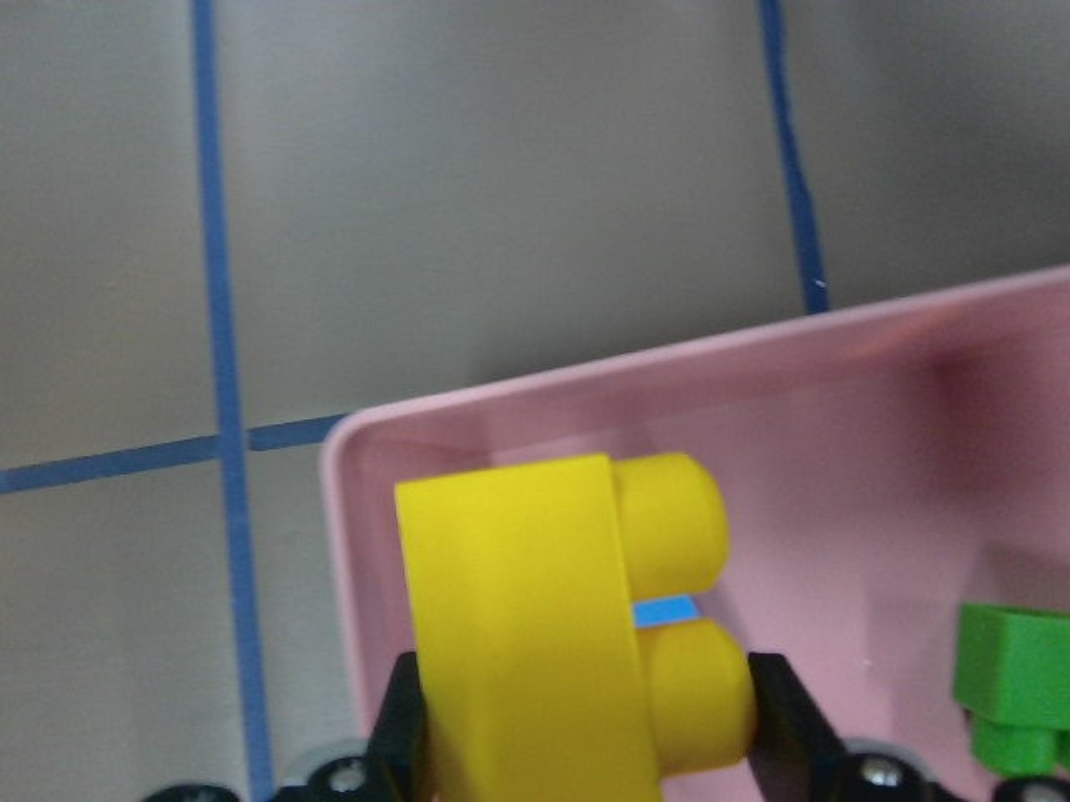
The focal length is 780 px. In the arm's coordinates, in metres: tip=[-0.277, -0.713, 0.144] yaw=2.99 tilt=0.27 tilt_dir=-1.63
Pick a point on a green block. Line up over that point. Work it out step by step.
Green block: pixel (1012, 669)
Spot straight below the gripper: (599, 682)
Error right in the picture ≈ 0.142 m
Error up in the picture ≈ -0.019 m
Picture right, in the arm's axes = (cos(yaw), sin(yaw)) = (cos(2.99), sin(2.99)) = (-0.989, 0.151)
Picture up, in the arm's axes = (-sin(yaw), cos(yaw)) = (-0.151, -0.989)
Move = error right · picture right + error up · picture up = 0.142 · (-0.989, 0.151) + (-0.019) · (-0.151, -0.989) = (-0.138, 0.040) m
New position = tip + move = (-0.277, -0.713) + (-0.138, 0.040) = (-0.415, -0.673) m
Distance to move = √((-0.138)² + 0.040²) = 0.144 m
Lined up before the move (within 0.02 m)? 0.144 ≥ 0.02, so no
